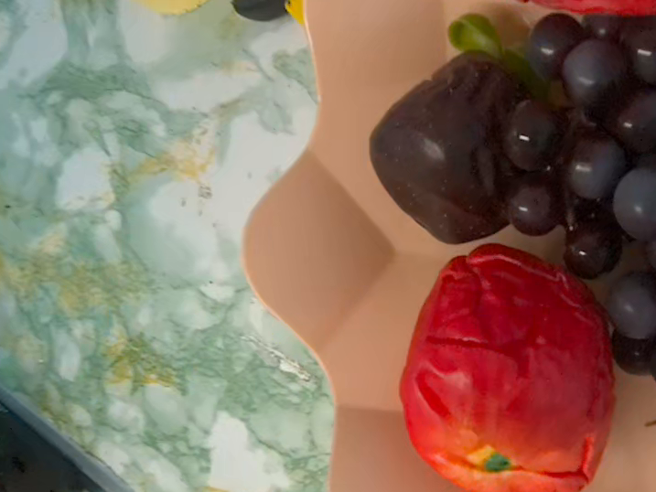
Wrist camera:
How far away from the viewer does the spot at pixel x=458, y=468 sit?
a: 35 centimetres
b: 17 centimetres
b
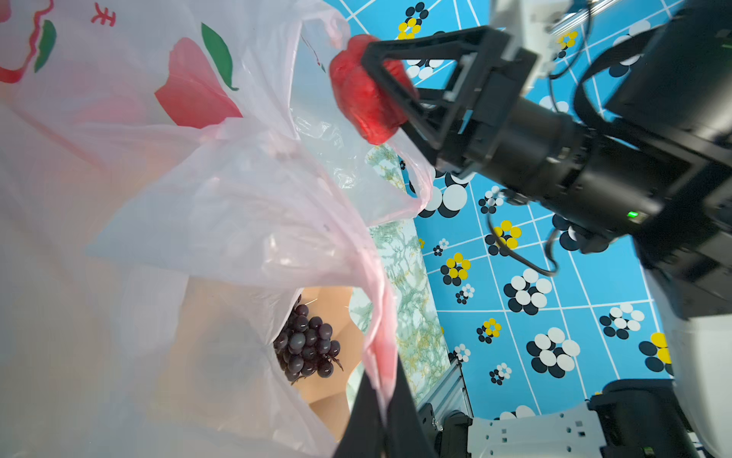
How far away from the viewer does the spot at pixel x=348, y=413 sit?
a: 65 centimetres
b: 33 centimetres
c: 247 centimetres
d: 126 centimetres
b
